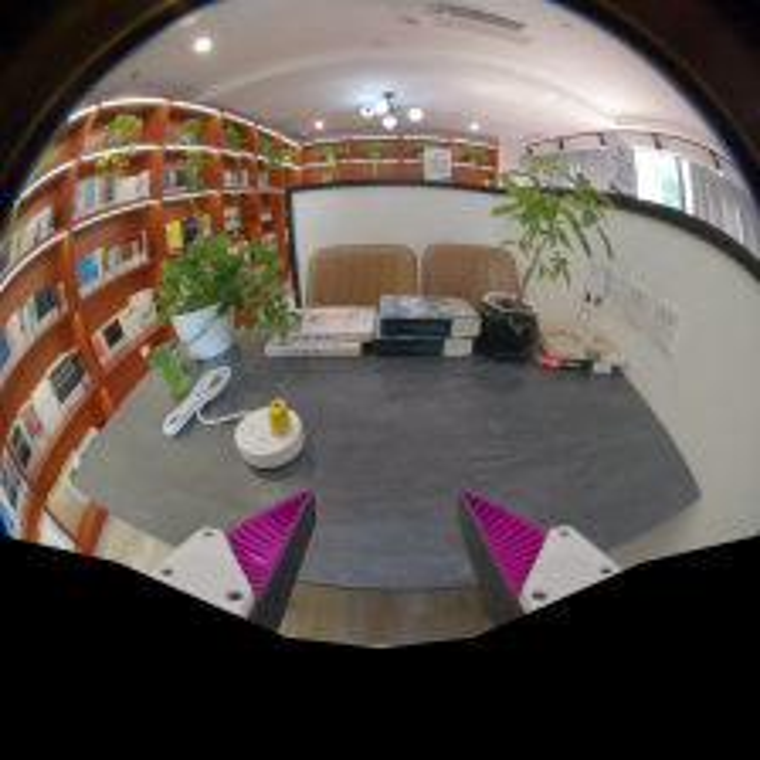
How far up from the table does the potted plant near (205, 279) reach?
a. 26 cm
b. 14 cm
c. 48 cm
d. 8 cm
a. 26 cm
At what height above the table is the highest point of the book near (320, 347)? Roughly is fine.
3 cm
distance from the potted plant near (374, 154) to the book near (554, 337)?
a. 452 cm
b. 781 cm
a. 452 cm
